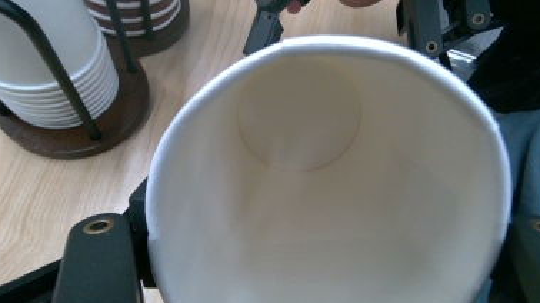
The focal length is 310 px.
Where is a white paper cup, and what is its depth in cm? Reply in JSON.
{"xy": [329, 192], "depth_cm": 12.9}
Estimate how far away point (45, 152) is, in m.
0.214
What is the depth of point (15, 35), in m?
0.154
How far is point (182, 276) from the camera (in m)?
0.073
